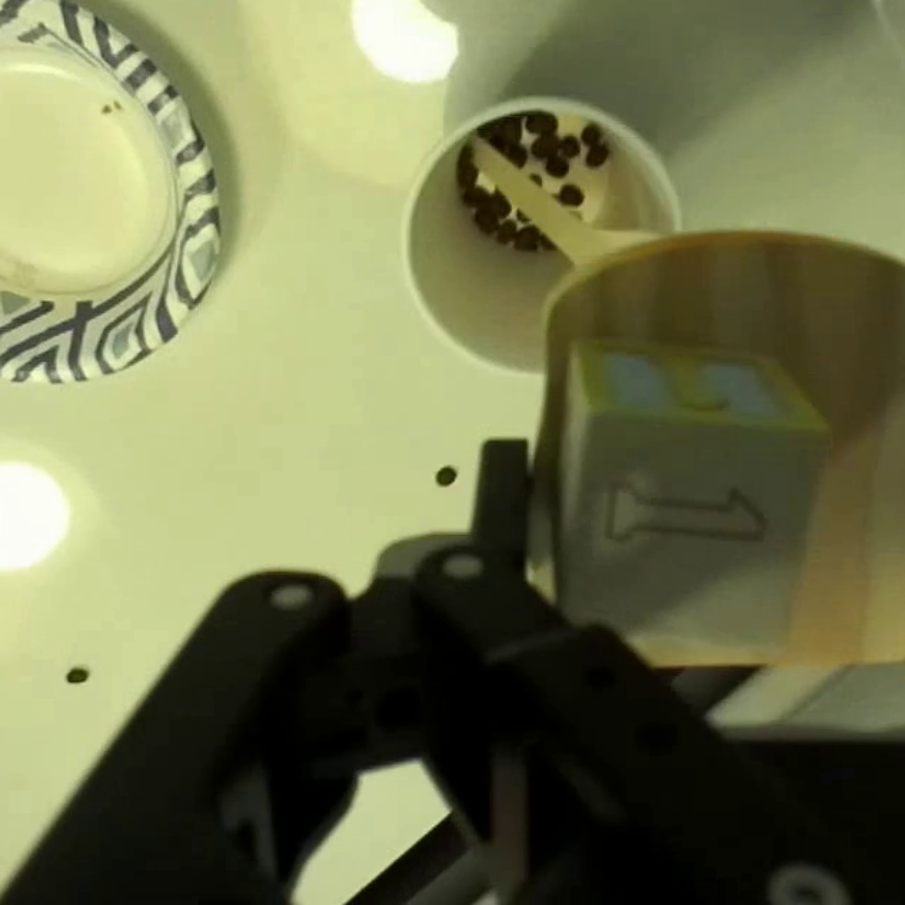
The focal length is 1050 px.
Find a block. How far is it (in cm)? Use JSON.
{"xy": [691, 528], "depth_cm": 13.9}
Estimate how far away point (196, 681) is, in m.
0.099
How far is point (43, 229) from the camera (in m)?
0.430
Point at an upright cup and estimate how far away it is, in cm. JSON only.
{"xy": [479, 290], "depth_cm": 37.7}
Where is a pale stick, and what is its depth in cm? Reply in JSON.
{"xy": [526, 189], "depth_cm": 39.8}
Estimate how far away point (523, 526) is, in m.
0.133
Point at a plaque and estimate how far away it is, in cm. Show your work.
Location: (894, 446)
Edges: (733, 664), (759, 233)
Size in the image = sqrt((759 - 733)^2 + (664 - 233)^2) = 432 px
Physical size: about 6.3 cm
Depth = focal length * physical size / size in the image = 1050 * 6.3 / 432 = 15.3 cm
